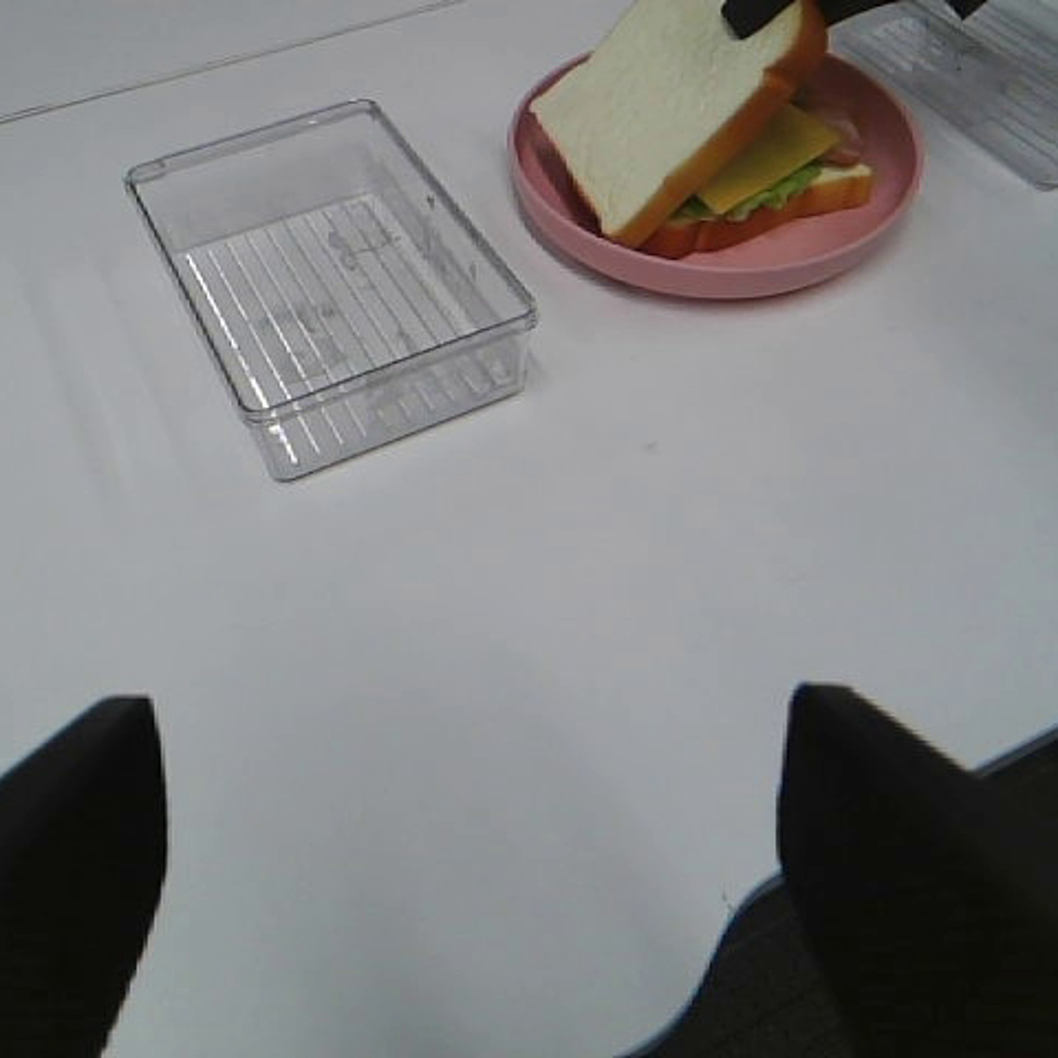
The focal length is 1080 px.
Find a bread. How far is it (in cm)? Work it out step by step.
Pixel: (847, 186)
Endpoints: (642, 248), (872, 177)
Apparent size = sqrt((872 - 642)^2 + (248 - 177)^2) = 241 px
Actual size ≈ 12.3 cm
Distance = focal length * actual size / apparent size = 1080 * 12.3 / 241 = 55.1 cm
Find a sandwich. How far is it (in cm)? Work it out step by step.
Pixel: (688, 133)
Endpoints: (563, 160), (805, 85)
Apparent size = sqrt((805 - 563)^2 + (160 - 85)^2) = 253 px
Actual size ≈ 11.7 cm
Distance = focal length * actual size / apparent size = 1080 * 11.7 / 253 = 49.9 cm
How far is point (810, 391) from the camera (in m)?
0.490
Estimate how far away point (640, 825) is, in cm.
36.4
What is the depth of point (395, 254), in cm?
56.2
